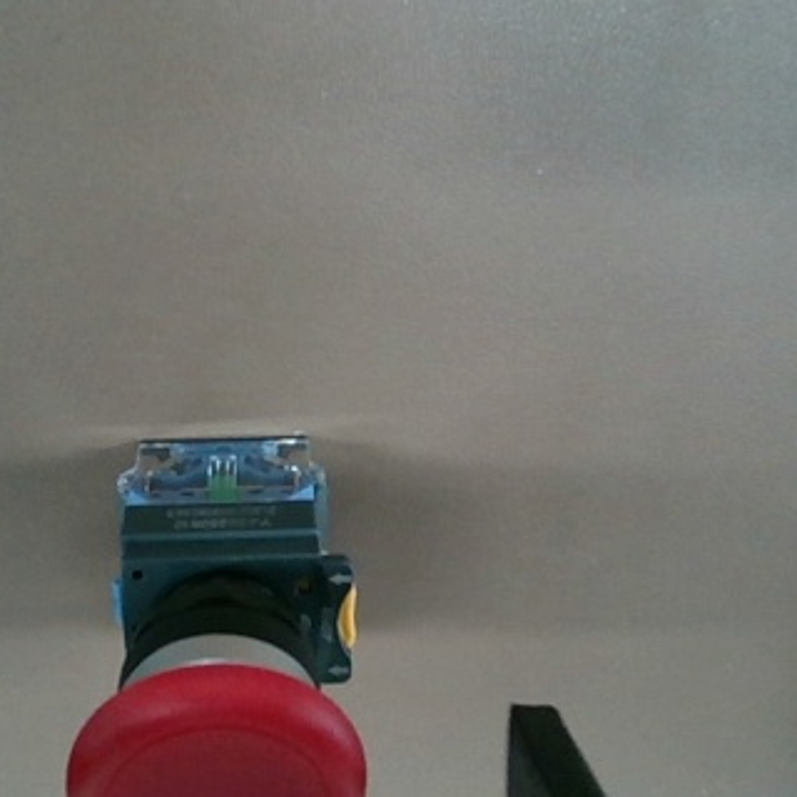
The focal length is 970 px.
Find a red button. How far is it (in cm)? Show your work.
Pixel: (215, 775)
Edge pixels: (68, 783), (364, 783)
Size in the image = 364 - 68 = 296 px
Real size: about 4.1 cm
Depth = focal length * real size / size in the image = 970 * 4.1 / 296 = 13.4 cm
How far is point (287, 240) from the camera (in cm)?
17.5
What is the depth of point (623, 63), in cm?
16.5
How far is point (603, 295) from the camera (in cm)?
18.2
